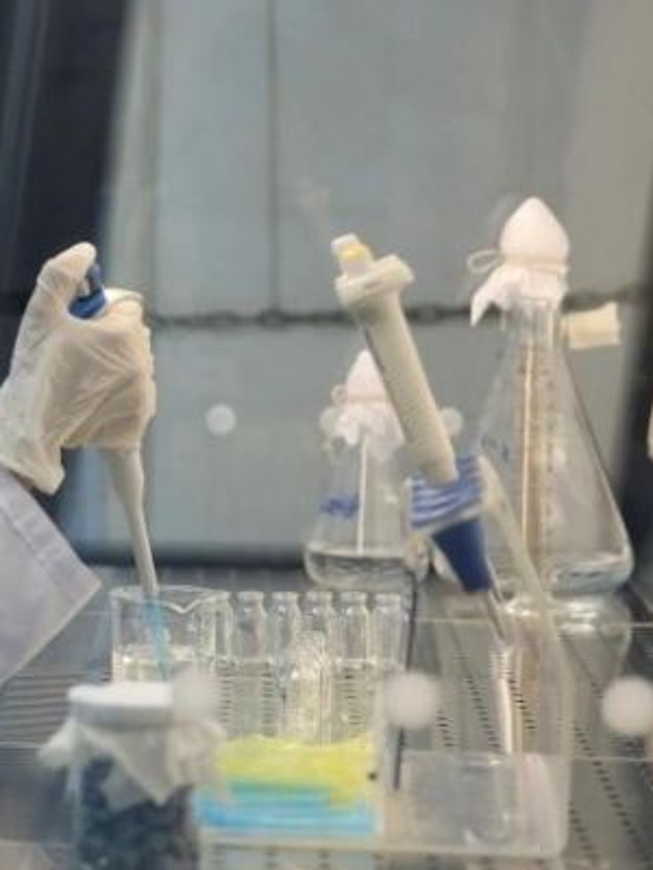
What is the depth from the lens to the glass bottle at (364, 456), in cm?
336.5
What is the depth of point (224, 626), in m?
3.23
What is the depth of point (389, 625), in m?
3.26
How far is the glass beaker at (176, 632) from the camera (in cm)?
322.0
